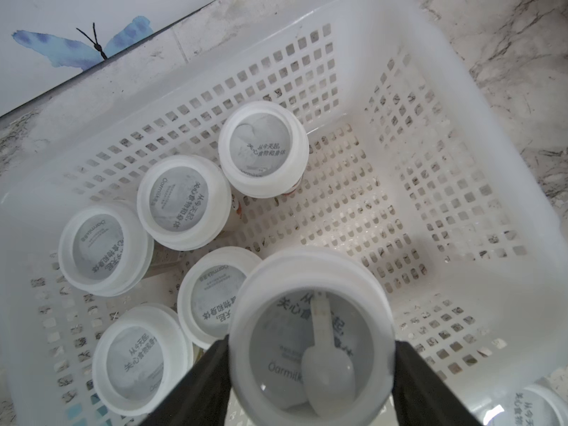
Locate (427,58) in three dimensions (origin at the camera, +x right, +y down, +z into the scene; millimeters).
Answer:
(91, -92, 144)

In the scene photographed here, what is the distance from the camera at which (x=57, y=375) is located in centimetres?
18.2

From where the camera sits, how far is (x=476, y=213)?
15.1 centimetres

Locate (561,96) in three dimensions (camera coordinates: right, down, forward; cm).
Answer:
(29.5, -11.6, 22.4)

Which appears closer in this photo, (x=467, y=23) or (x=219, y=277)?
(x=219, y=277)

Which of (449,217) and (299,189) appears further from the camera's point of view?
(299,189)

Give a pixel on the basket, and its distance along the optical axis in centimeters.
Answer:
(444,122), 14.6 centimeters

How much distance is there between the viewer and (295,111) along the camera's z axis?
9.17 inches

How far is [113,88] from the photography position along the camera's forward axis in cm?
32.7

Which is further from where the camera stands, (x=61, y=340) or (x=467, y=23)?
(x=467, y=23)

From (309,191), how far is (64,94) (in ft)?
1.111

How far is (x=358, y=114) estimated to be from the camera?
24.5 cm

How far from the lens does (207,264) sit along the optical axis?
183 mm

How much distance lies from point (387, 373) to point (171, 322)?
162 millimetres

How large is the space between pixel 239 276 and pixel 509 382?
17.7cm

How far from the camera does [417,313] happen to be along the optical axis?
0.646 feet

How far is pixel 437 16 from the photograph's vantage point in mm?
261

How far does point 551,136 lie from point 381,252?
212 mm
